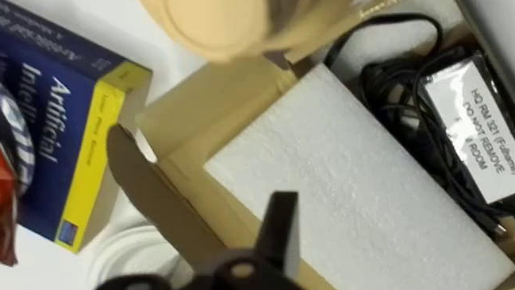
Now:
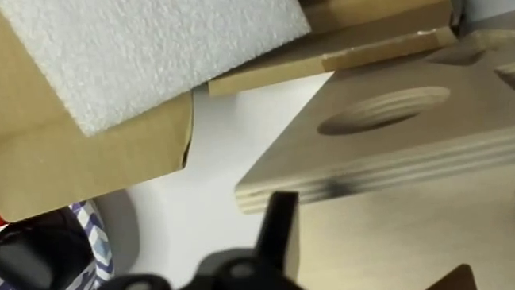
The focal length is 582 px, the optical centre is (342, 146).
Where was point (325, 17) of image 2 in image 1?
[512, 246]
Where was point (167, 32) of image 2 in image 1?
out of view
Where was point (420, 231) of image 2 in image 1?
out of view
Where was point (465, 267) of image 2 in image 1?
out of view
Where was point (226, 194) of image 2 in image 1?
out of view
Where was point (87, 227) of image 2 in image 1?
out of view
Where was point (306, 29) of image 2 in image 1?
out of view
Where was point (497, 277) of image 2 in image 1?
out of view
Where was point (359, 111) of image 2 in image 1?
out of view
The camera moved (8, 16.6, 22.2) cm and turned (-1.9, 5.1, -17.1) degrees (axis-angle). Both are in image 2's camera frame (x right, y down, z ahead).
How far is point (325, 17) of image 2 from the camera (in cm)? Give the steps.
Same point in image 1: (512, 246)
Lens distortion: small
Corrected for the turn = (512, 246) rotated by (1.9, -5.1, 17.1) degrees = (424, 262)
Disparity in y = 262 − 17 = 245 px
Pixels from centre = 262 − 146 = 116 px
Depth = (focal length × move down − pixels from centre × move ahead) / disparity = (582 × 16.6 − 116 × 22.2) / 245 = (9661.2 − 2575.2) / 245 = 7086 / 245 = 28.9 cm
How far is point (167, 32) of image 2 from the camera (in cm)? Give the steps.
Same point in image 1: out of view, so can't triangulate
Depth by eye ≈ 25.4 cm
